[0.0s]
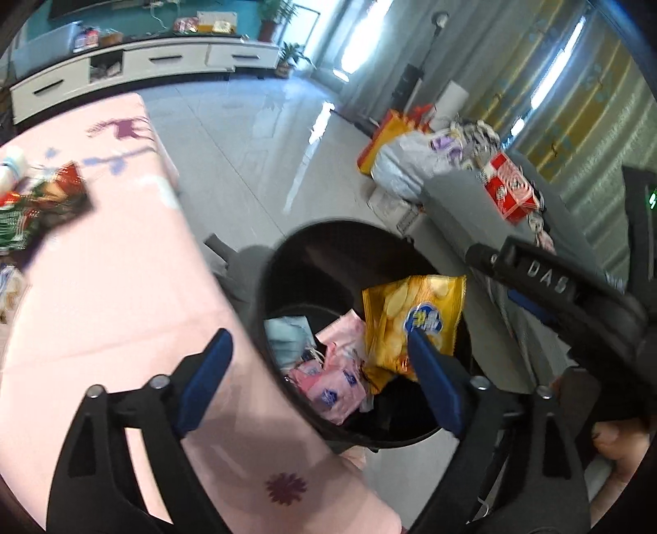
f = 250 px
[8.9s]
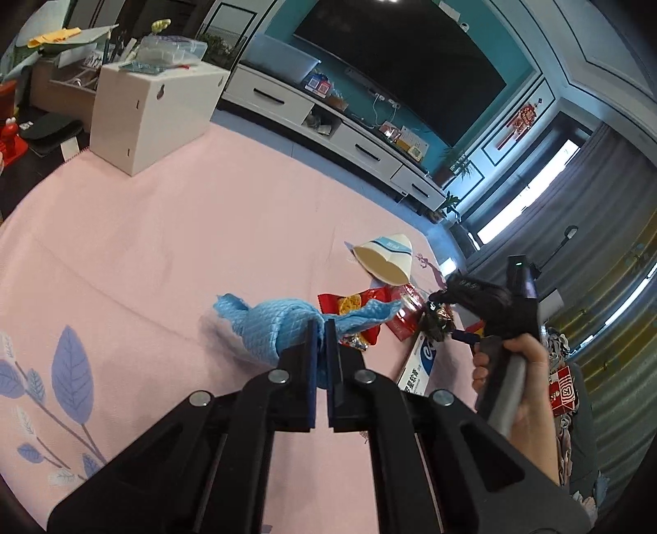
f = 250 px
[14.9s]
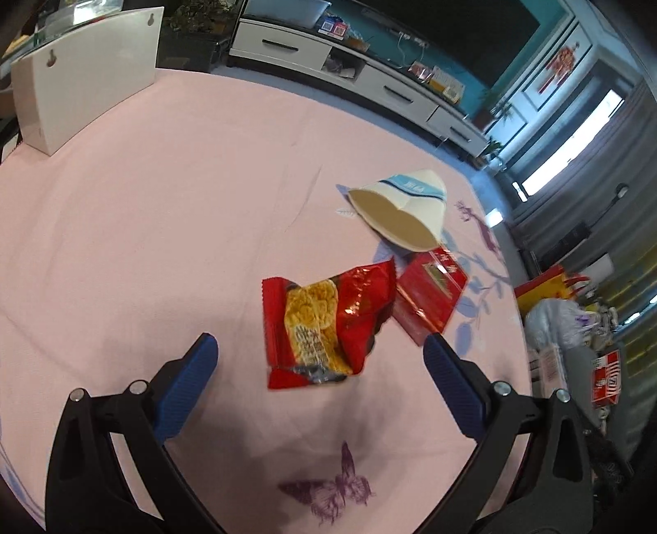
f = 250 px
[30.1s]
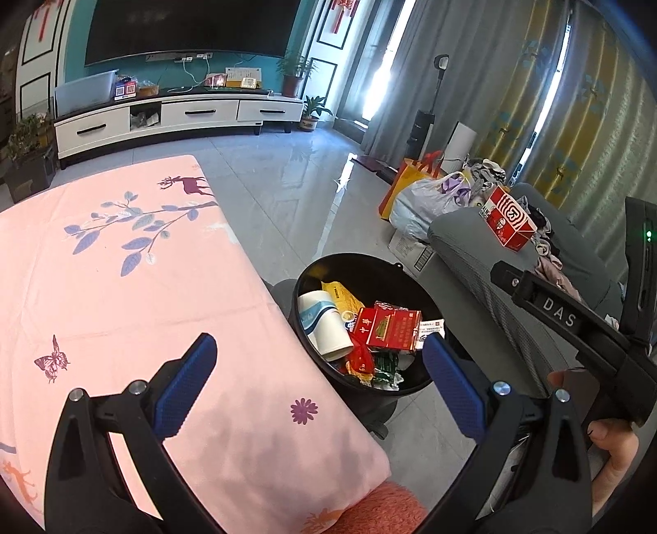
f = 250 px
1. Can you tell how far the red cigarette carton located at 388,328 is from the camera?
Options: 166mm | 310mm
310mm
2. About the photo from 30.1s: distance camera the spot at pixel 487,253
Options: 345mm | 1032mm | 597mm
597mm
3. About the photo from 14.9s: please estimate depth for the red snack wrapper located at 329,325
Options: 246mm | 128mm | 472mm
128mm
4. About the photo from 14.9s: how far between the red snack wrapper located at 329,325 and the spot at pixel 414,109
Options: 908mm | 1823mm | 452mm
1823mm
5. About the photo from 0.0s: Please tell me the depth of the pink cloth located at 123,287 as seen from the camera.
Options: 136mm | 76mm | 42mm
136mm
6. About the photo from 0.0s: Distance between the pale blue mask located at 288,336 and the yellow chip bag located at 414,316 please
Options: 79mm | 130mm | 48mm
130mm
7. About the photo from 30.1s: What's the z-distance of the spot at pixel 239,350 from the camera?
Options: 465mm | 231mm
231mm
